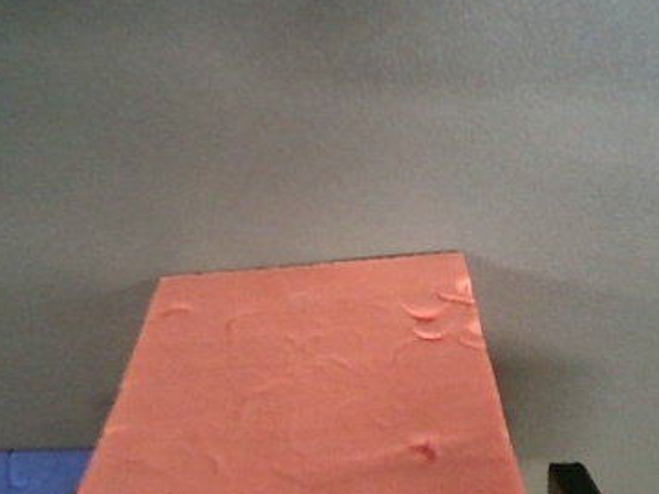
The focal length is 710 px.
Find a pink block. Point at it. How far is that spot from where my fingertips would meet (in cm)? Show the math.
Where the fingertips would meet: at (342, 474), depth ≈ 16.4 cm
Pink block: at (301, 487), depth ≈ 9.0 cm
Ahead = object depth - fingertip depth = 9.0 - 16.4 = -7.4 cm
Right of the fingertips ≈ 0.0 cm
Down from the fingertips ≈ -2.5 cm
Distance = √(ahead² + right² + down²) = √((-7.4)² + 0.0² + (-2.5)²) = 7.8 cm
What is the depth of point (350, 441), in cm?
9.7
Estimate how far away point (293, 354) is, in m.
0.115
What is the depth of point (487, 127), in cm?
12.6
